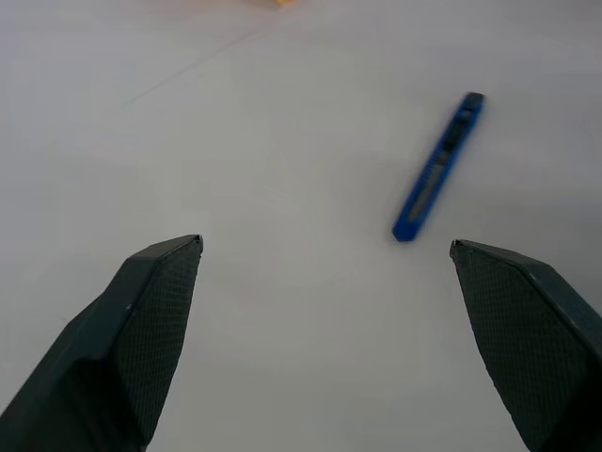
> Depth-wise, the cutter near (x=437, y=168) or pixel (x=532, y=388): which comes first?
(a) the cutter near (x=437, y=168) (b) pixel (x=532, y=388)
b
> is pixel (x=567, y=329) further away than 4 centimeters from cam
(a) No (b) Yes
b
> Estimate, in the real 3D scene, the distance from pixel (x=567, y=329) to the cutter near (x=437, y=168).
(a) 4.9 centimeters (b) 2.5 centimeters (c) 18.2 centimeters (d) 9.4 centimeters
c
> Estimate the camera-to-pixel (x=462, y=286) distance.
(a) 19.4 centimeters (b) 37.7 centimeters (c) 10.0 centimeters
c
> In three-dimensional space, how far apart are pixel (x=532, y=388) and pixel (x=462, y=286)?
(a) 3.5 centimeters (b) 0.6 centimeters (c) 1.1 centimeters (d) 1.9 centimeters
a
